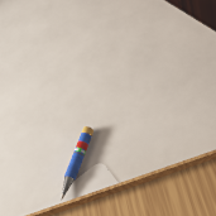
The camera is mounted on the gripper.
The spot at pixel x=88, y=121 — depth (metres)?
Close to 0.469 metres.
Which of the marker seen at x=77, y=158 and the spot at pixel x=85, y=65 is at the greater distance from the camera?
That would be the spot at pixel x=85, y=65.
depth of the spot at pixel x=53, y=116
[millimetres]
494 millimetres, roughly.
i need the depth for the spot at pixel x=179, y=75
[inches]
About 18.1 inches.
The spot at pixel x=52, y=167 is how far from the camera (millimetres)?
It's roughly 449 millimetres from the lens.
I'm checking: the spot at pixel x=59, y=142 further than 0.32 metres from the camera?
Yes.
